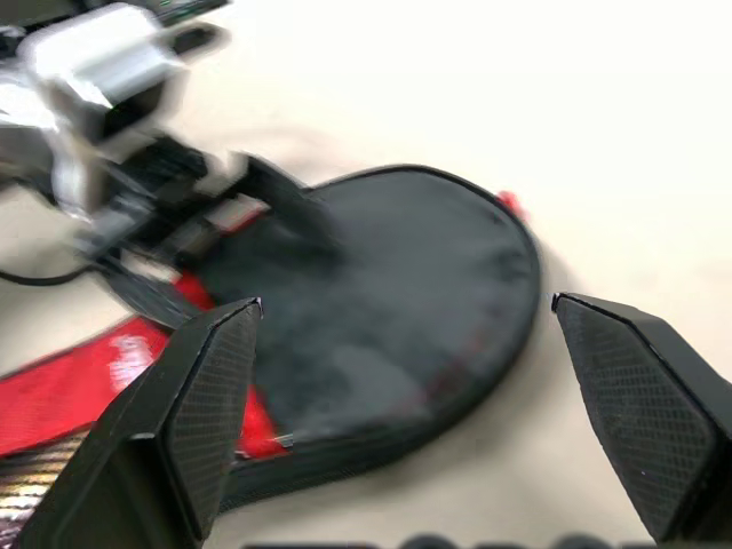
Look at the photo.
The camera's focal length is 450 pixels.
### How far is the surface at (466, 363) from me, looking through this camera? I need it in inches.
6.6 inches.

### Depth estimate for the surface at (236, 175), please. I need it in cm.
23.2 centimetres.

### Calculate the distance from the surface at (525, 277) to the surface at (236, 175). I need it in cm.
14.9 centimetres.

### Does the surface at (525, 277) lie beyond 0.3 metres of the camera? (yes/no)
No.

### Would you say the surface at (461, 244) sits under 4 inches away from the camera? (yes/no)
No.

